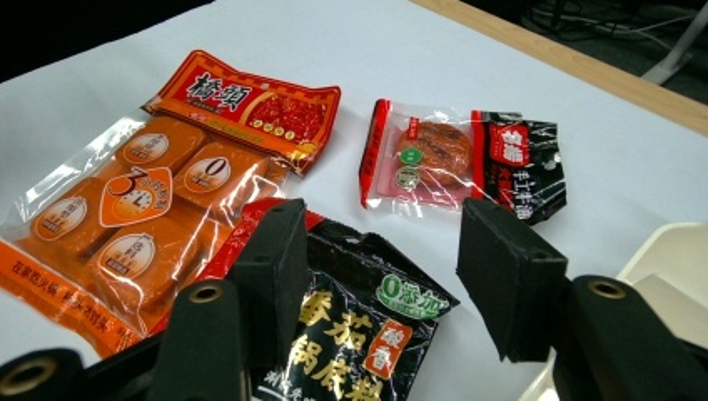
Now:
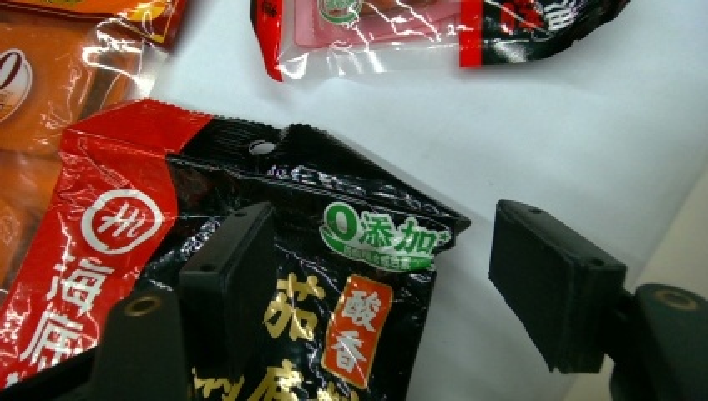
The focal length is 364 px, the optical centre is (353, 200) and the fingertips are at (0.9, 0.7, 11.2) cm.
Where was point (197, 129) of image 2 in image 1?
[317, 221]
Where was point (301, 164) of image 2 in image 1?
[374, 253]
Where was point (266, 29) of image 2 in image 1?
[364, 180]
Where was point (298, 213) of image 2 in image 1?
[367, 277]
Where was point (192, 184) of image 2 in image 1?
[312, 250]
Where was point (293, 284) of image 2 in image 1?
[352, 318]
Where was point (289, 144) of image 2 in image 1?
[367, 241]
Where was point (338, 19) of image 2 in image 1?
[403, 185]
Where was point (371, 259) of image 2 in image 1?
[403, 310]
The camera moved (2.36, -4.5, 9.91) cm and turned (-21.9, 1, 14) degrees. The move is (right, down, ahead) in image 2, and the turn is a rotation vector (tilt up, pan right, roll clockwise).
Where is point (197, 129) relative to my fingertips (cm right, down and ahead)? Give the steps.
In image 1: (317, 221)
Lens distortion: small
With the camera's turn undone = (317, 221) rotated by (21.9, -1, -14) degrees = (297, 89)
Parallax in x = 297 - 197 = 100 px
Pixels from centre = 297 - 353 = -56 px
Depth = (focal length · move right - pixels from centre · move ahead) / parallax = (364 · 2.36 - (-56) · 9.91) / 100 = (859.04 - (-554.96)) / 100 = 1414 / 100 = 14.1 cm
Right of the camera = (x - centre x) · depth / focal length = (197 - 353) · 14.1 / 364 = -6.0 cm
Down from the camera = (y - centre y) · depth / focal length = (129 - 200) · 14.1 / 364 = -2.8 cm
From the fingertips = (right, down, depth) - fingertips = (-6.0, -2.8, 14.1) - (0.9, 0.7, 11.2) = (-6.9, -3.5, 2.9) cm
Would closing now pinch that exact spot? no
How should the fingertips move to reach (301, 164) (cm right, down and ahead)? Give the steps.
In image 1: (374, 253)
Lens distortion: small
With the camera's turn undone = (374, 253) rotated by (21.9, -1, -14) degrees = (363, 107)
Parallax in x = 363 - 301 = 62 px
Pixels from centre = 363 - 353 = 10 px
Depth = (focal length · move right - pixels from centre · move ahead) / parallax = (364 · 2.36 - 10 · 9.91) / 62 = (859.04 - 99.1) / 62 = 759.94 / 62 = 12.3 cm
Right of the camera = (x - centre x) · depth / focal length = (301 - 353) · 12.3 / 364 = -1.8 cm
Down from the camera = (y - centre y) · depth / focal length = (164 - 200) · 12.3 / 364 = -1.2 cm
From the fingertips = (right, down, depth) - fingertips = (-1.8, -1.2, 12.3) - (0.9, 0.7, 11.2) = (-2.7, -1.9, 1.1) cm
Would closing now pinch that exact spot? no
